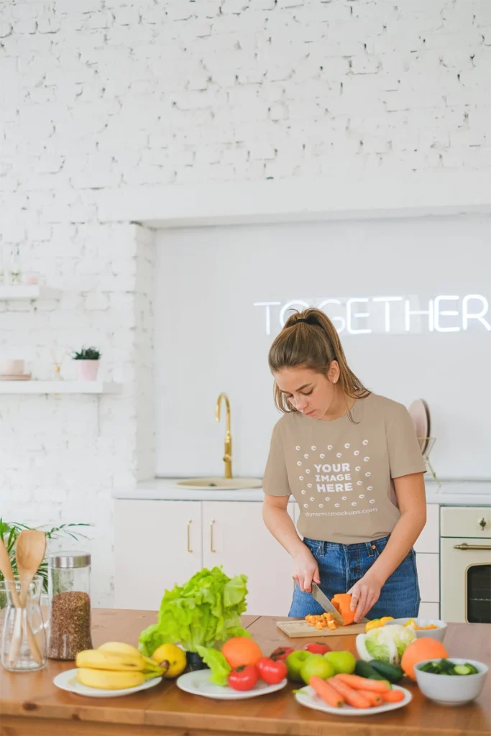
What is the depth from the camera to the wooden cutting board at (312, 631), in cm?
208.6
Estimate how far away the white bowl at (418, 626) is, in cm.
184.9
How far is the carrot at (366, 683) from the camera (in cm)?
160.5
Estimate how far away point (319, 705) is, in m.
1.575
